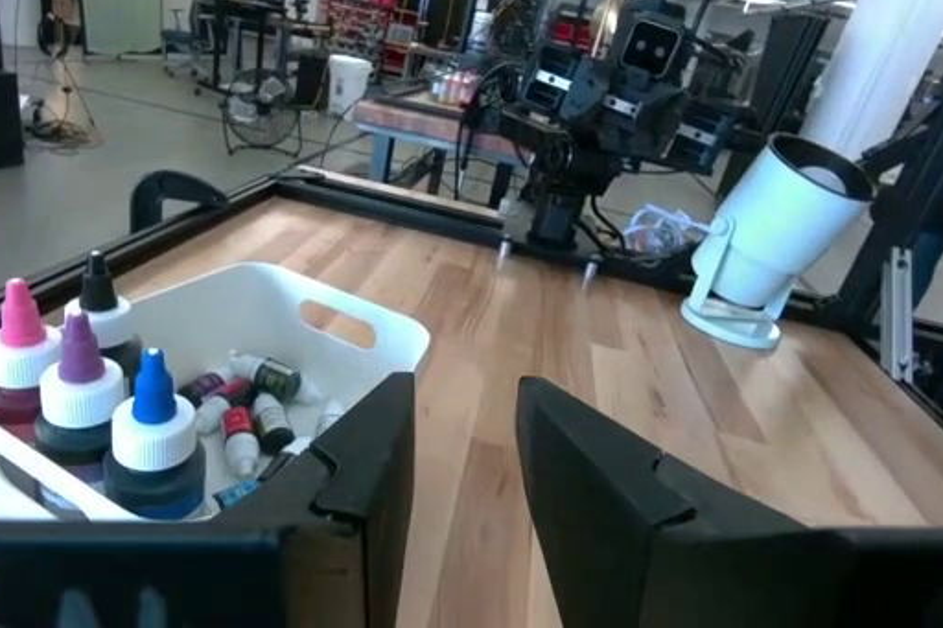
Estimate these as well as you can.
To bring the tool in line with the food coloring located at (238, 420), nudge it left.
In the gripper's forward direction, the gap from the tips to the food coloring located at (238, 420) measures 20 cm.
